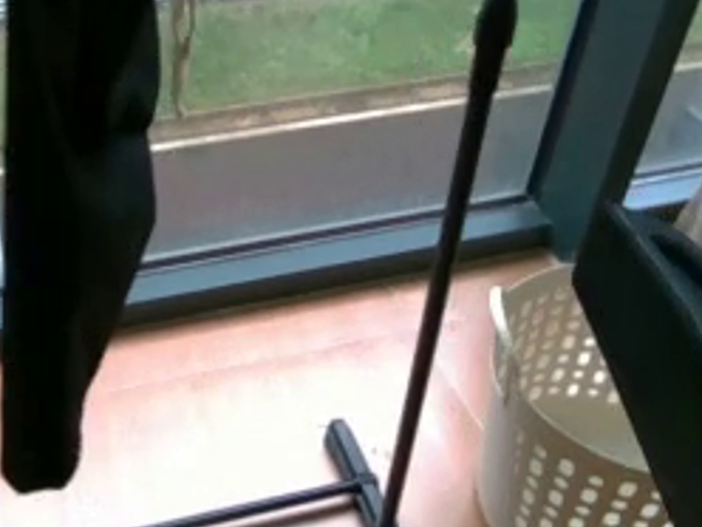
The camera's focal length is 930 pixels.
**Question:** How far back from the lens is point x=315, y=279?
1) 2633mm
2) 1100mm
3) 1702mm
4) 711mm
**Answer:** 3)

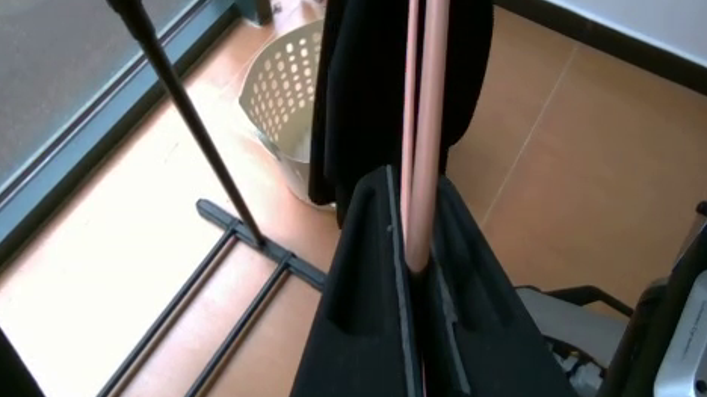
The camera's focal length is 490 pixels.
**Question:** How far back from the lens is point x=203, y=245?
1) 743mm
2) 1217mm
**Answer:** 2)

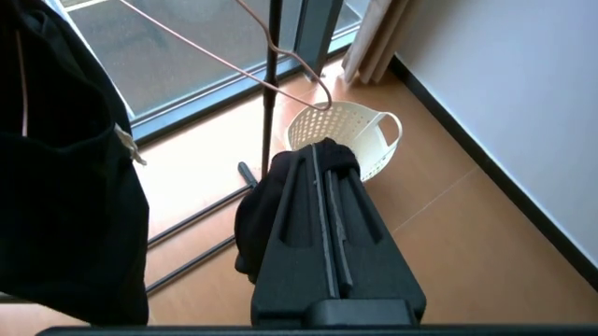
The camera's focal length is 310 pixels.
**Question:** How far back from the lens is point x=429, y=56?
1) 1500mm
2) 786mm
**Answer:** 1)

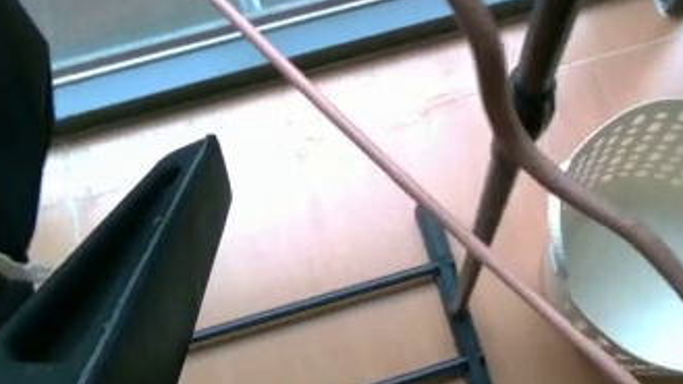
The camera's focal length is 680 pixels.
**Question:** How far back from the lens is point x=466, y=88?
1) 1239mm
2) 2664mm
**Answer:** 1)

